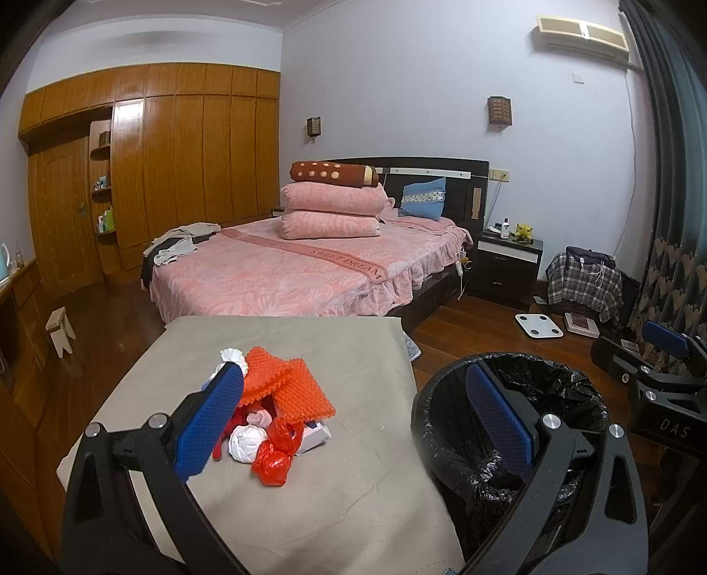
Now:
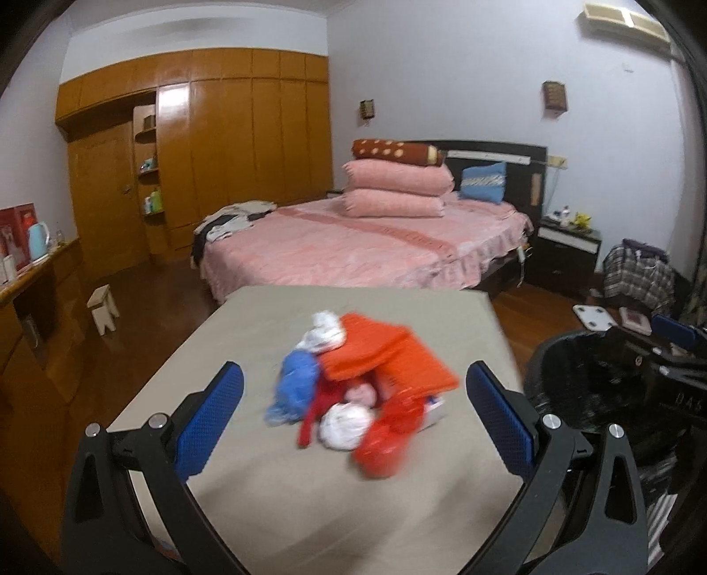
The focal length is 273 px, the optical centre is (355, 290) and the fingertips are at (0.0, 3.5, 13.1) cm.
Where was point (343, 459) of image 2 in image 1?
[247, 470]
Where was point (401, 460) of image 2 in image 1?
[287, 473]
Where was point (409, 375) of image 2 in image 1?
[291, 404]
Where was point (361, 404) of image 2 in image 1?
[257, 426]
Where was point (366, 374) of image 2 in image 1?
[260, 402]
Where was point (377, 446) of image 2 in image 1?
[263, 461]
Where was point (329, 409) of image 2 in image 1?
[234, 429]
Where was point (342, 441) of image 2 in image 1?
[244, 455]
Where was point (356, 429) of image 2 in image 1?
[253, 446]
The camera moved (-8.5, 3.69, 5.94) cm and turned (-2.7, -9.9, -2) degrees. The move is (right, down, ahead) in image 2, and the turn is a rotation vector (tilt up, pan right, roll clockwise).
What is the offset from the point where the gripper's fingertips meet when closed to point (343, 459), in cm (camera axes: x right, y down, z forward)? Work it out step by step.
In image 1: (247, 470)
Lens distortion: too large to triangulate
Depth by eye: about 24.6 cm
Right of the camera: about -1.4 cm
Down from the camera: about 17.7 cm
Offset = (right, down, depth) - fingertips = (-1.4, 17.7, 24.6) - (0.0, 3.5, 13.1) = (-1.4, 14.2, 11.5) cm
Between the fingers? no
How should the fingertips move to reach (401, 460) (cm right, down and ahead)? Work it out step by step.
In image 1: (287, 473)
Lens distortion: too large to triangulate
Depth by eye: about 21.9 cm
Right of the camera: about 4.3 cm
Down from the camera: about 16.1 cm
Offset = (right, down, depth) - fingertips = (4.3, 16.1, 21.9) - (0.0, 3.5, 13.1) = (4.3, 12.6, 8.8) cm
Between the fingers? no
